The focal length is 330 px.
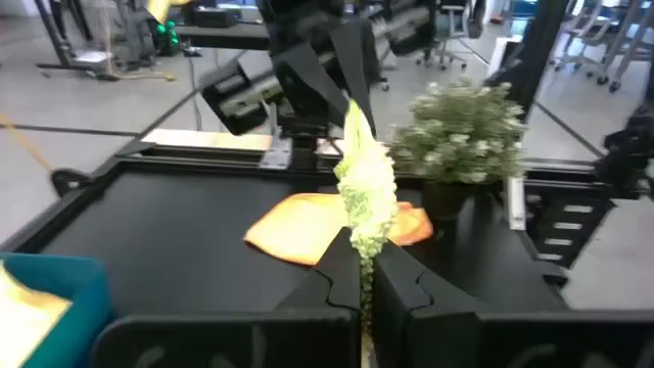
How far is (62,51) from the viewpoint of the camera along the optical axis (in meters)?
3.73

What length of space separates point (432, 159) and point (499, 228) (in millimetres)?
184

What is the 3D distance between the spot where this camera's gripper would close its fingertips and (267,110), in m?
0.20

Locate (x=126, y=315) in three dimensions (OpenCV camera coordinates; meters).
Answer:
(-0.239, 0.151, 0.385)

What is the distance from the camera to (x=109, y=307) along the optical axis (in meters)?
0.38

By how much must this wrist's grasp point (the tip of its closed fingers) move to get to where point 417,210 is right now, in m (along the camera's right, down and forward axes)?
(0.122, 0.015, 0.388)

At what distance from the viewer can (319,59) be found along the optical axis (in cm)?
24.8

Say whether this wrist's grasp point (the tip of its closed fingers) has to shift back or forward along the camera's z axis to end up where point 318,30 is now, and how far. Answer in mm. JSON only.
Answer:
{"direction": "forward", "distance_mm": 131}

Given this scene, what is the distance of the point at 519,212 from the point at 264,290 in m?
0.42

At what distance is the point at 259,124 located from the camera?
0.28 metres

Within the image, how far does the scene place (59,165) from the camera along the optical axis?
2257mm

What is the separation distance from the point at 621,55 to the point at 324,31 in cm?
433.7

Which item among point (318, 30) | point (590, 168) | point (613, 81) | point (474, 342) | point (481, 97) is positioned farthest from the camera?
point (613, 81)

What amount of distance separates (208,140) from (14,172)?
2333 mm

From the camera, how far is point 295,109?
25.6 centimetres

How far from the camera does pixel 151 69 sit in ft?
13.07

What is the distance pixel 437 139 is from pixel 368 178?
0.36 m

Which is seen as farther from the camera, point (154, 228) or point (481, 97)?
point (154, 228)

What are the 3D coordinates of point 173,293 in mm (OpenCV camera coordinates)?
(-196, 134, 411)

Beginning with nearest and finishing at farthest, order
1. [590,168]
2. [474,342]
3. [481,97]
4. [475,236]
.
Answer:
[474,342] < [481,97] < [475,236] < [590,168]

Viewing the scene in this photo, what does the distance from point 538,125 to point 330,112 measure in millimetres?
2885

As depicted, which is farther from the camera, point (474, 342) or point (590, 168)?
point (590, 168)

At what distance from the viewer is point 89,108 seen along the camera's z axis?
301.2 centimetres

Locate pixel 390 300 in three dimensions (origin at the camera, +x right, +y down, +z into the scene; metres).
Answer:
(0.013, 0.024, 0.070)

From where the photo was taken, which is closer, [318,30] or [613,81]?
[318,30]

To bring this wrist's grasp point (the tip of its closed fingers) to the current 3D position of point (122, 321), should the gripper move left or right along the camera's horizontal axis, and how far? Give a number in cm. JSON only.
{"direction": "left", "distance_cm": 3.3}

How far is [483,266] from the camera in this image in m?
0.45
